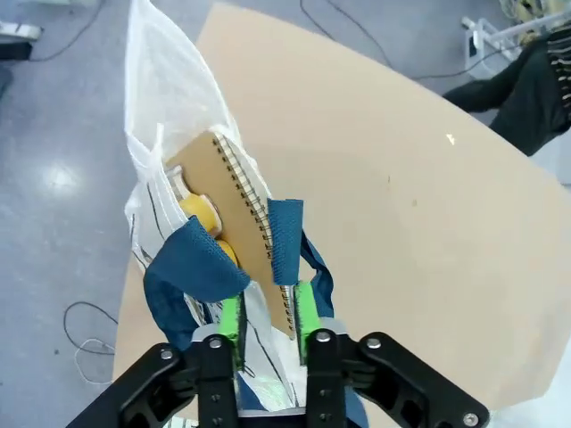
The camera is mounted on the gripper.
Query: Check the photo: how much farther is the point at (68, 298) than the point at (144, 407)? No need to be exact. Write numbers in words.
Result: one hundred ten centimetres
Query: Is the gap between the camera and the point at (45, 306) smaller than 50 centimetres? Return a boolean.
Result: false
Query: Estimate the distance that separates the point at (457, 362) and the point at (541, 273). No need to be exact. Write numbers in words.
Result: thirty-one centimetres
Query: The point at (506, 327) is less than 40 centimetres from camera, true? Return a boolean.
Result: false
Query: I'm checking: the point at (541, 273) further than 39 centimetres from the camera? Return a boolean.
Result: true
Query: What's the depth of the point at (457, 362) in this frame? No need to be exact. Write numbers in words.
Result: fifty-three centimetres
